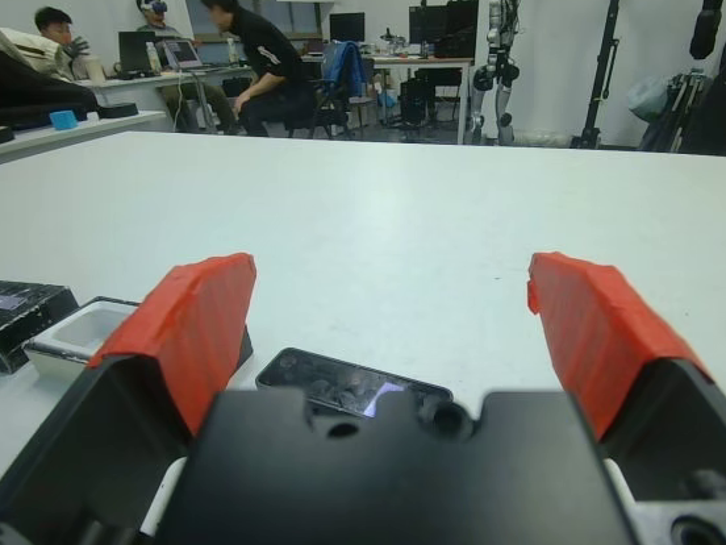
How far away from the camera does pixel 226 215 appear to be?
0.426m

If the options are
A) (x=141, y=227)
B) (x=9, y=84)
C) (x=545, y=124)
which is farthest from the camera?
(x=545, y=124)

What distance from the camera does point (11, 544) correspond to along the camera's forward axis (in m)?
0.051

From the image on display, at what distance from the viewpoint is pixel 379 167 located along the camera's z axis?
55.6 cm

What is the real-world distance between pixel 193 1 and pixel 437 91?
7.256 ft

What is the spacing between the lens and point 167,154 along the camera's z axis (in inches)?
27.28

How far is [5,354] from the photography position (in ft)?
0.720

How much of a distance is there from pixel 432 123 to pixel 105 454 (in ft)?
11.881

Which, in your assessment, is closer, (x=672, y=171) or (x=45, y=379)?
(x=45, y=379)

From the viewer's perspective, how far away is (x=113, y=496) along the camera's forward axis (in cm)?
6.8

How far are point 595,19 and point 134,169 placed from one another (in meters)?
3.009

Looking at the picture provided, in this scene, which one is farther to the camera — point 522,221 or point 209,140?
point 209,140

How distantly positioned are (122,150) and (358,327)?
27.09 inches

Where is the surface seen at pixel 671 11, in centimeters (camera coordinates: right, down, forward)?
(183.9, -156.1, 228.4)

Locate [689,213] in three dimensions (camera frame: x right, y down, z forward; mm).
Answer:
(313, -57, 358)

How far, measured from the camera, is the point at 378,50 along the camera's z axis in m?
3.409

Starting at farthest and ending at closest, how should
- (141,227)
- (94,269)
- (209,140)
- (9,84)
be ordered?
(9,84) → (209,140) → (141,227) → (94,269)

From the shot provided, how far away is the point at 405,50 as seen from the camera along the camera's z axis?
3230 mm

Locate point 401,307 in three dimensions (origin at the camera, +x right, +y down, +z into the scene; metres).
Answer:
(0.026, 0.023, 0.255)

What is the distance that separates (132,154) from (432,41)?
2.836 metres

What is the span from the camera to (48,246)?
0.378 m

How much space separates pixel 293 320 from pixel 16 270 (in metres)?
0.258

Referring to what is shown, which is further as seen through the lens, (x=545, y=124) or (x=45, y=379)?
(x=545, y=124)
